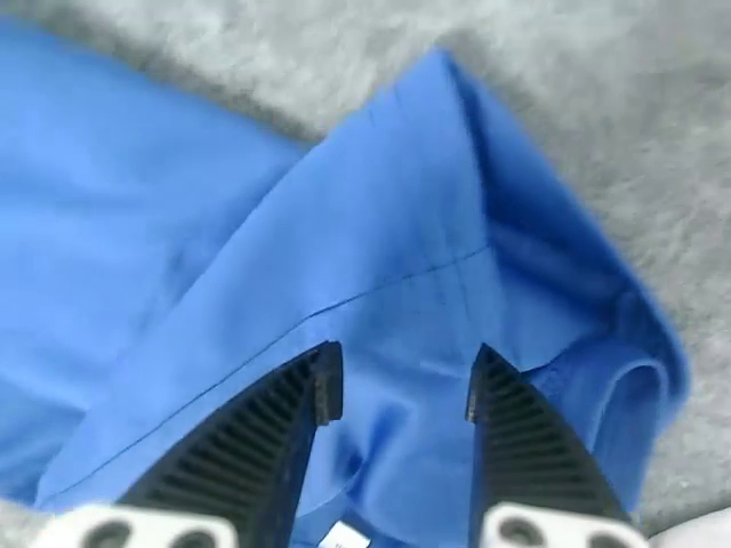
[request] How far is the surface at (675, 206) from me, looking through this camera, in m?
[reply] Approximately 0.148 m
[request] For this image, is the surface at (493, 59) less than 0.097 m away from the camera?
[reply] No
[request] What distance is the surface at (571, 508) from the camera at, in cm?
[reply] Approximately 7.9 cm
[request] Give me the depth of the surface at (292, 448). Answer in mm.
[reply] Approximately 98 mm
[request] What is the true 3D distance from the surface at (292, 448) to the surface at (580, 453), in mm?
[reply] Approximately 52 mm
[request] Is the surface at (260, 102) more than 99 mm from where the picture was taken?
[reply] Yes
